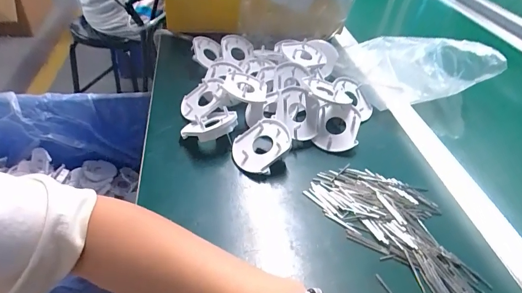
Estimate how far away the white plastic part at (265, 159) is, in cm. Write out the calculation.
Edges: (280, 121), (240, 168)
Actual span ≈ 7.3 cm
Span in the image = √((280 - 240)² + (168 - 121)²) = 62 px
Focal length ≈ 340 px
Distance = focal length · actual span / span in the image = 340 · 7.3 / 62 = 40.0 cm
